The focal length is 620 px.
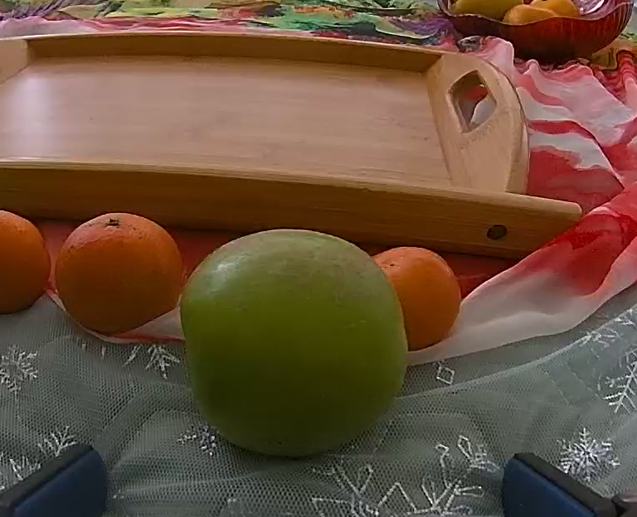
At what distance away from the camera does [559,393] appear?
0.165 m

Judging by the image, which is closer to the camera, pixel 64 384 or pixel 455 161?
pixel 64 384

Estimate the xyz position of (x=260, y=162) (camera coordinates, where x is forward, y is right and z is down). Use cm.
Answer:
(27.9, -2.6, -4.4)

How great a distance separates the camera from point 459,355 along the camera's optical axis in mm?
177

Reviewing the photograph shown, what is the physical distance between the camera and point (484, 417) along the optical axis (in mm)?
157

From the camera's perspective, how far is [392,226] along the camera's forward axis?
0.744 ft

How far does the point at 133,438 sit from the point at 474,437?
87mm

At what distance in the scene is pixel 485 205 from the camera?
0.220 m

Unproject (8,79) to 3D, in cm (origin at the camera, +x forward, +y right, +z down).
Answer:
(39.3, -22.0, -13.3)

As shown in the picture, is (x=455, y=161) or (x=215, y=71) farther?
(x=215, y=71)

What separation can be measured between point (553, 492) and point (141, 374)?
0.373 feet

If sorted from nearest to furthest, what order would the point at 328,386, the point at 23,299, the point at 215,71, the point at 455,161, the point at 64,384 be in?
1. the point at 328,386
2. the point at 64,384
3. the point at 23,299
4. the point at 455,161
5. the point at 215,71

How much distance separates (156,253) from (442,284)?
8.4 centimetres

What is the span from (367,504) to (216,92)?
0.938 feet

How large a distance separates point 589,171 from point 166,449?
9.94 inches

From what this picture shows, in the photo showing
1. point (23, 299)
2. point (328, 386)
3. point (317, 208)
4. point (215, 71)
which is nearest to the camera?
point (328, 386)

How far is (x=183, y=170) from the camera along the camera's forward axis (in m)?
0.223

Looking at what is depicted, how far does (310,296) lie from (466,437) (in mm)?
57

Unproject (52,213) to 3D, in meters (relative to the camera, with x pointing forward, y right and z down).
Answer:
(0.234, -0.107, -0.020)

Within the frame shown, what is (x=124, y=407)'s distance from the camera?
0.156 metres

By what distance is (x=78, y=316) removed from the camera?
6.97 inches

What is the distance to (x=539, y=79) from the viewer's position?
1.469 feet

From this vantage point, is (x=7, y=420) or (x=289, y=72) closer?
(x=7, y=420)
